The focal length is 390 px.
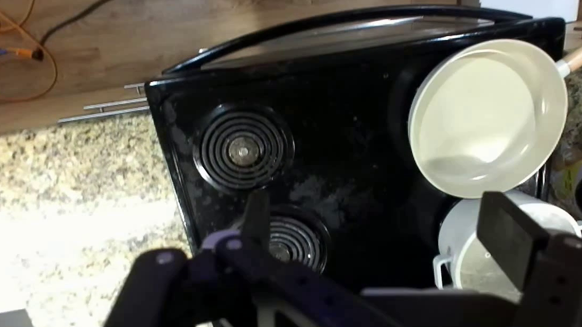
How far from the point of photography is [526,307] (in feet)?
0.26

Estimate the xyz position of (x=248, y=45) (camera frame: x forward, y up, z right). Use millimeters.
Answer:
(745, 224, -80)

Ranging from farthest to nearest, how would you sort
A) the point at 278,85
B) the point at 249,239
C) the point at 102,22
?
the point at 102,22 > the point at 278,85 > the point at 249,239

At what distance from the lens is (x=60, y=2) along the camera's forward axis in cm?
146.9

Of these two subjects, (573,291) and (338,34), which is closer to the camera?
(573,291)

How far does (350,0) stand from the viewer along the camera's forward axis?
1.54 meters

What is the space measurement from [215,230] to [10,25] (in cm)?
129.6

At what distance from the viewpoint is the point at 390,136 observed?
753 mm

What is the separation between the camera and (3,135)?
753 mm

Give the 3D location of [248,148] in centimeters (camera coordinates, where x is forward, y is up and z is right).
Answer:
(73.4, 2.8, -8.0)

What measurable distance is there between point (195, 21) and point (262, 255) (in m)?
1.57

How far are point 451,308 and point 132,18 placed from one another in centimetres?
165.6

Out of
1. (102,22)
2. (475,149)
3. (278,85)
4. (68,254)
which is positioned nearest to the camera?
(278,85)

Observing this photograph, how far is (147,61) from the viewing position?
1566 mm

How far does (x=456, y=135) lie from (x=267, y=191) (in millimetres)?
388

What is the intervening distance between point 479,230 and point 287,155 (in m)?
0.59

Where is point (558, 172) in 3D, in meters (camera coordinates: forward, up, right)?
(0.855, -0.021, 0.602)

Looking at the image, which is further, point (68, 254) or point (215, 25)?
point (215, 25)

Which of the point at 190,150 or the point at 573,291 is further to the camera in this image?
the point at 190,150

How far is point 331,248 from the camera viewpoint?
0.83 metres

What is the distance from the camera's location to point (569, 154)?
852 mm

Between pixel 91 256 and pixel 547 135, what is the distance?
956 millimetres

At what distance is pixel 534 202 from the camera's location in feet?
2.38
